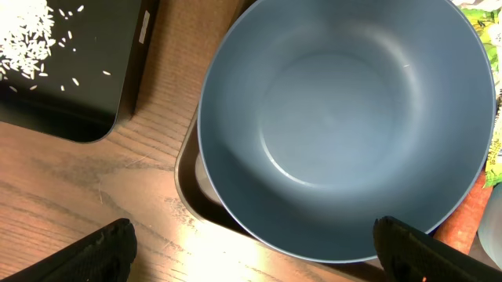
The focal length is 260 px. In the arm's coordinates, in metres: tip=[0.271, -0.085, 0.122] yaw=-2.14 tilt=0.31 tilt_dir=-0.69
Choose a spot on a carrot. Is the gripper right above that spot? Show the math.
Carrot: at (456, 233)
Where the gripper would land: (246, 161)
Gap right in the image: about 0.179 m
Gap up in the image: about -0.061 m
Image right, in the arm's axes = (cos(yaw), sin(yaw)) = (cos(-2.14), sin(-2.14)) = (-0.539, -0.842)
Image up, in the arm's axes = (-sin(yaw), cos(yaw)) = (0.842, -0.539)
Move = gap right * image right + gap up * image up = 0.179 * (-0.539, -0.842) + (-0.061) * (0.842, -0.539) = (-0.148, -0.118) m
Goal = tip + move = (0.271, -0.085) + (-0.148, -0.118) = (0.123, -0.203) m
Length of the move = sqrt((-0.148)^2 + (-0.118)^2) = 0.189 m
Lined up (within 0.02 m)? 0.189 >= 0.02, so no
